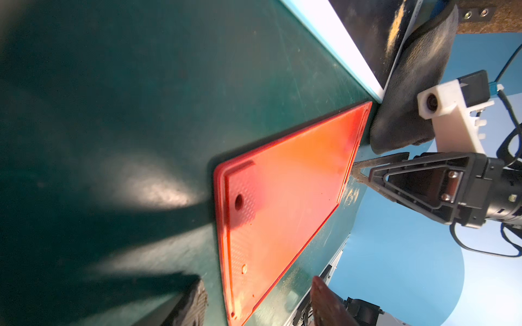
(1) Is the gripper currently to the right of the grey cloth at pixel (x=399, y=129), so that it must move left?
Solution: No
(2) How much should the hand move up or down, in its own frame, to line up with the grey cloth at pixel (x=399, y=129)?
Solution: Up: 2.5 cm
(3) With 10 cm more along my pointing direction, would I still be short of the grey cloth at pixel (x=399, y=129)?
Solution: Yes
